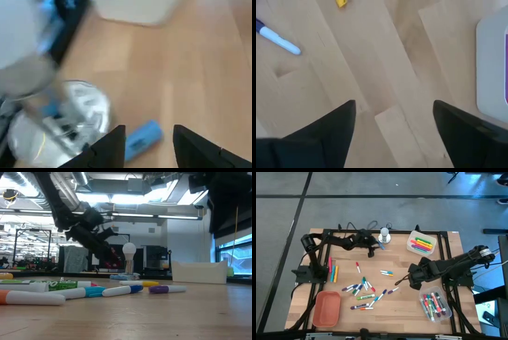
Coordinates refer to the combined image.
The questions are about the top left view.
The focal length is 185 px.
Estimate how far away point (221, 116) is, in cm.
17.2
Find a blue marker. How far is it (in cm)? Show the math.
Position in the image: (142, 140)
Endpoints: (133, 131), (147, 149)
Span in pixels = sqrt((147 - 133)^2 + (149 - 131)^2) = 23 px
Real span: about 2.0 cm
Depth = focal length * real span / span in pixels = 185 * 2.0 / 23 = 16.1 cm
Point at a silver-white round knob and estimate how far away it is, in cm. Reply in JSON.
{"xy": [62, 130], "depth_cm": 16.3}
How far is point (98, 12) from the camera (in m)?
0.313
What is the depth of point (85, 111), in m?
0.180
